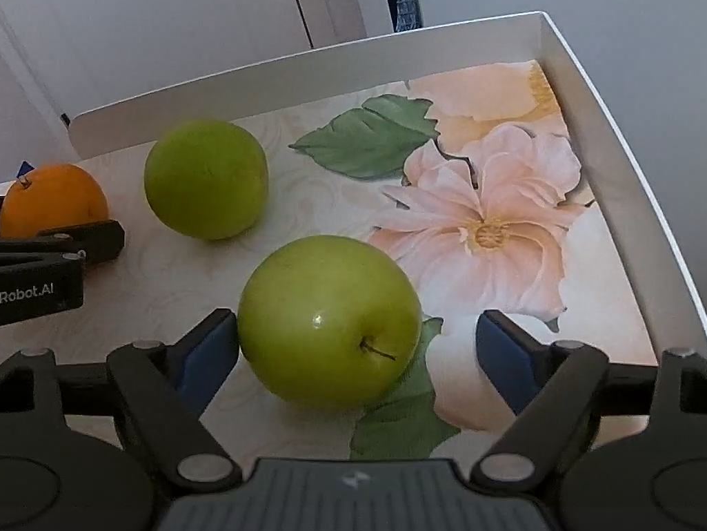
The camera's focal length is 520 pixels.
Prompt: After mirroring the image left-to-right, would the big orange at (50, 197) sit to the right or left of the big green apple at (330, 313)?
a) left
b) right
Response: b

Prompt: Assuming they are the same real size, which would fill more of this camera's frame, the big green apple at (330, 313) or the big orange at (50, 197)?
a) the big orange
b) the big green apple
Response: b

Prompt: To pan the camera from the big green apple at (330, 313) toward the big orange at (50, 197), which way should it not turn, left or right?
a) left
b) right
Response: b

